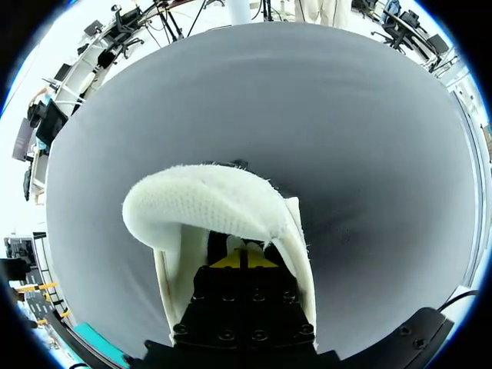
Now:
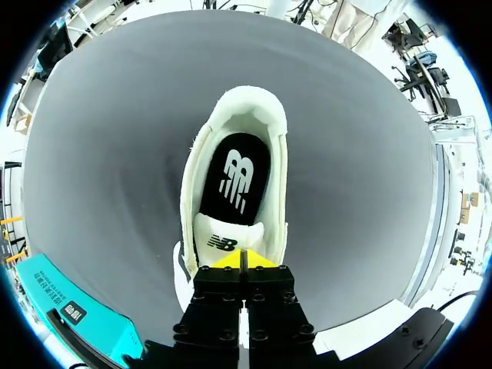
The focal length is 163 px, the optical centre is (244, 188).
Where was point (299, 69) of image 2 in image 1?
[290, 71]
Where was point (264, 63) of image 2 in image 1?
[244, 80]
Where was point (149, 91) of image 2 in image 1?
[126, 166]
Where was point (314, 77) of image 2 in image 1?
[312, 73]
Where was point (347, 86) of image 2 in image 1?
[354, 69]
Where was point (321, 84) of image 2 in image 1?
[325, 79]
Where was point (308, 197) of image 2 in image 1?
[356, 244]
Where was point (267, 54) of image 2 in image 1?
[243, 69]
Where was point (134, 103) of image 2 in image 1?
[117, 184]
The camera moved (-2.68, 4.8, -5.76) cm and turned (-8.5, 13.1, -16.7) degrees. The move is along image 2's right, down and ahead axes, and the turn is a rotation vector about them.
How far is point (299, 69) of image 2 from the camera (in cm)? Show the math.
Same point in image 1: (290, 71)
Lens distortion: too large to triangulate
Depth by eye ≈ 20.6 cm
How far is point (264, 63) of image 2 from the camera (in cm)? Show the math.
Same point in image 1: (244, 80)
Lens distortion: too large to triangulate
Depth by eye ≈ 19.9 cm
